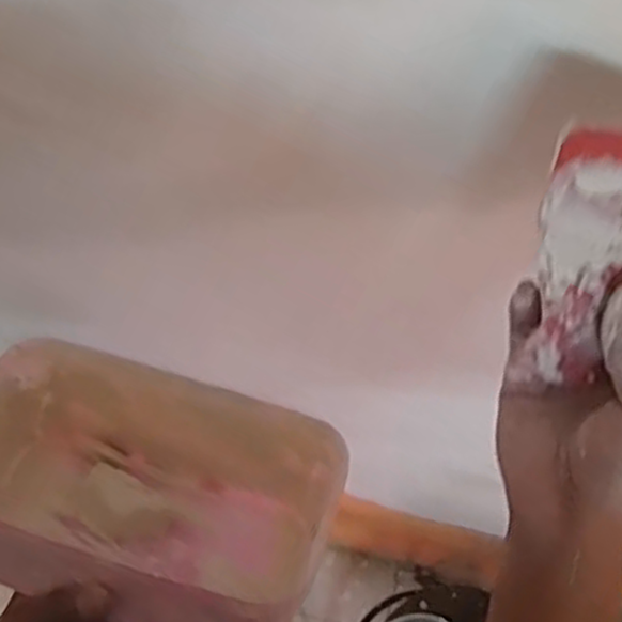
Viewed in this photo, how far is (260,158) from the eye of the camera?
0.442m

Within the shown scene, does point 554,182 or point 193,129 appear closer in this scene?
point 554,182

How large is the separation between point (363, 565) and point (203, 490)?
1.460 meters

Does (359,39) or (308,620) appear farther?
(308,620)

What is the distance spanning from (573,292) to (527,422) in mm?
69

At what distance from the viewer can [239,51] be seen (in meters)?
0.379

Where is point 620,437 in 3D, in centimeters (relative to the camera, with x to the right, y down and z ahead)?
(12.6, 5.2, 33.0)

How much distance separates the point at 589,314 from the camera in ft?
1.104

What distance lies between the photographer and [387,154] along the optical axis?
0.421 m

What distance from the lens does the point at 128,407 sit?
0.431 metres

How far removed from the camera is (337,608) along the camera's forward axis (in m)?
1.795

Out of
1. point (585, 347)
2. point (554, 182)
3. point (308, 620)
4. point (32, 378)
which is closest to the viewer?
point (554, 182)

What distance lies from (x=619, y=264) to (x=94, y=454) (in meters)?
0.281

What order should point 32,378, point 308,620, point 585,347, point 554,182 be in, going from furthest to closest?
point 308,620
point 32,378
point 585,347
point 554,182

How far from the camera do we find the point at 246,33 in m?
0.366

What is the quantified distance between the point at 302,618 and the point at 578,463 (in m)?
1.571

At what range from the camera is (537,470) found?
1.182 feet

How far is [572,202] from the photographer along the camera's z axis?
313 mm

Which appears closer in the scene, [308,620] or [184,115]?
[184,115]

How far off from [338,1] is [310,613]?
1669 millimetres

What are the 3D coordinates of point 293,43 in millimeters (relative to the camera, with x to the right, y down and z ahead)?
(-8, -120, 363)

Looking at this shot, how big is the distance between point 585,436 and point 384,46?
0.187 metres

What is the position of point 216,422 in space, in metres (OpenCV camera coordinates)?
(-0.050, 0.059, 0.420)
